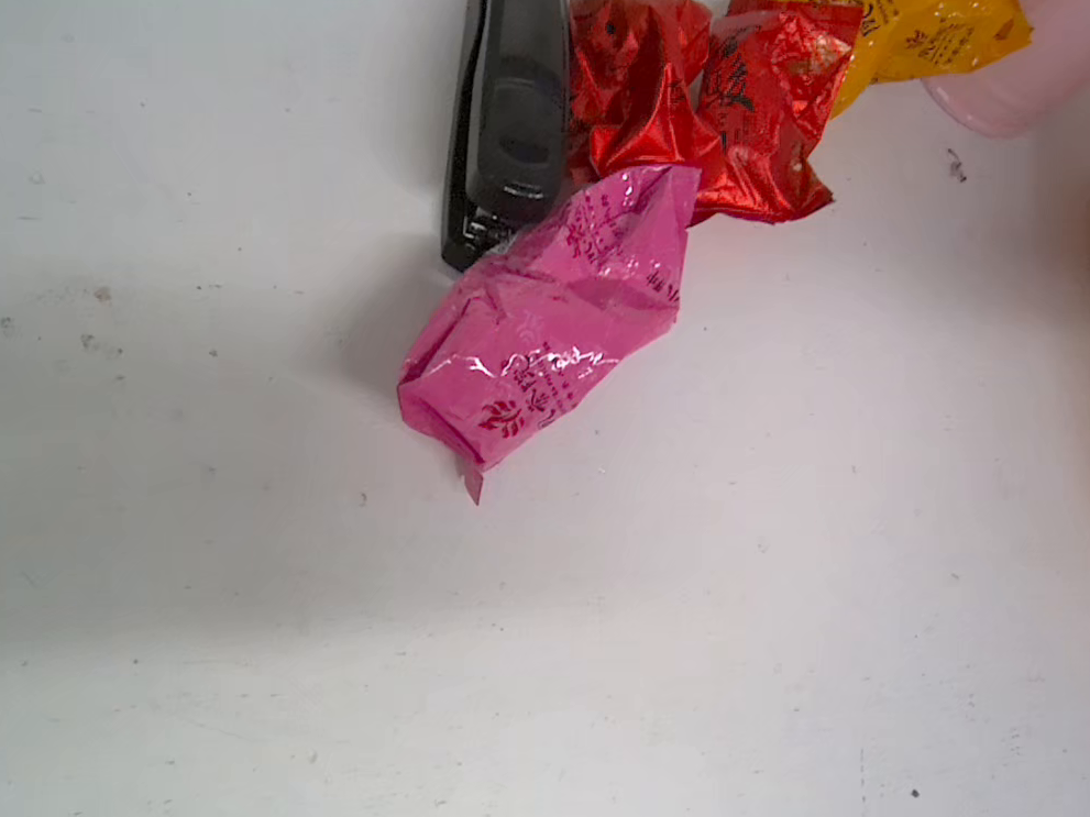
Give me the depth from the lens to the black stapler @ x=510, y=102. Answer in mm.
230 millimetres
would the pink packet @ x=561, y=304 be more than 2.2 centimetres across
yep
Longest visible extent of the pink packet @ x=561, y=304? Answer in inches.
5 inches
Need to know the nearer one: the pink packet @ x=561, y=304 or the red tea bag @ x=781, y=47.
the pink packet
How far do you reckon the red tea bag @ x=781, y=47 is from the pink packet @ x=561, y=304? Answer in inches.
5 inches
